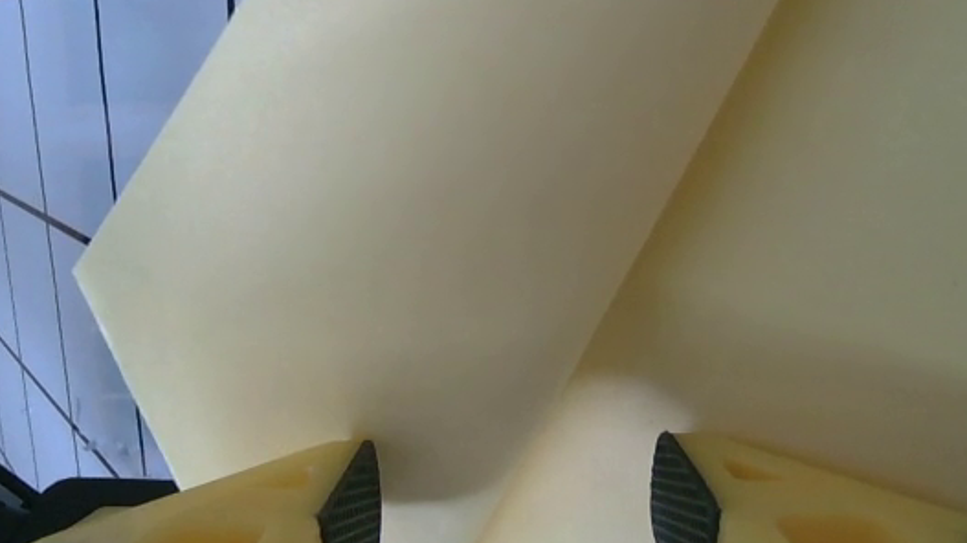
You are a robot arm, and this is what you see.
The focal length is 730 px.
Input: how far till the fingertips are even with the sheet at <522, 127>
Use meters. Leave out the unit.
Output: 0.018
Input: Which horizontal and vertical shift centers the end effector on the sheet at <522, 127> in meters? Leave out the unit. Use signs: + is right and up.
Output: 0.000, 0.041
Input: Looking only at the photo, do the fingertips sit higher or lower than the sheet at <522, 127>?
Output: lower
